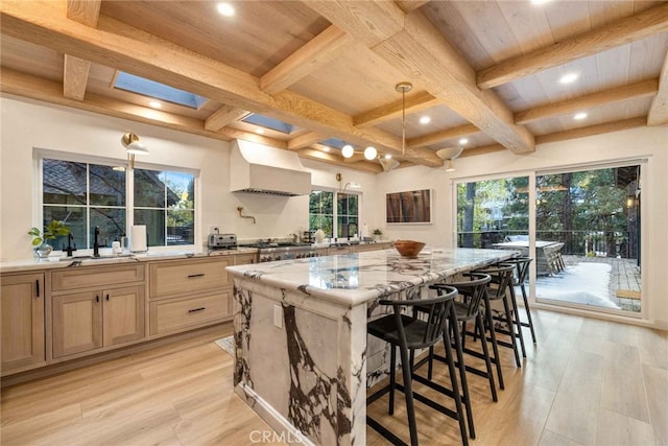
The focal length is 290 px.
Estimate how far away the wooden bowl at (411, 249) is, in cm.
271.5
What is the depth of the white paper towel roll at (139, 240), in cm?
311.1
